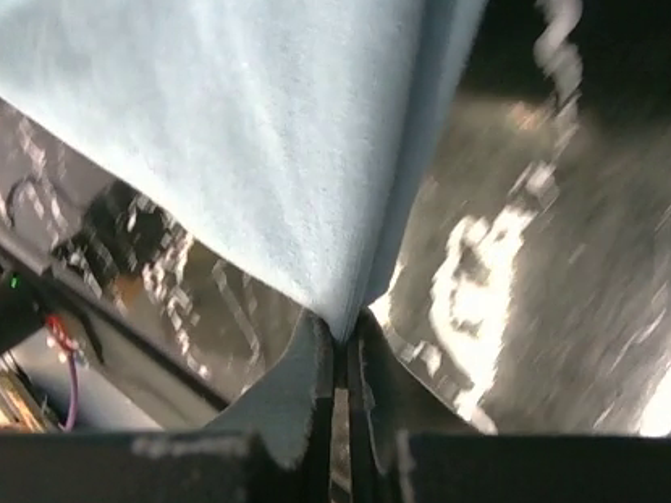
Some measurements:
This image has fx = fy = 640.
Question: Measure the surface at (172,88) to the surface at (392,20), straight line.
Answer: Approximately 8.5 cm

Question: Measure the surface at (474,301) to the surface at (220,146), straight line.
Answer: Approximately 9.8 cm

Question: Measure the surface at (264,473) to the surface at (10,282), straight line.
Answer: Approximately 64.9 cm

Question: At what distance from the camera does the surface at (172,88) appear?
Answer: Approximately 19.7 cm

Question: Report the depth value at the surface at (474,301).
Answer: Approximately 21.5 cm

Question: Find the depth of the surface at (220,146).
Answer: Approximately 18.5 cm

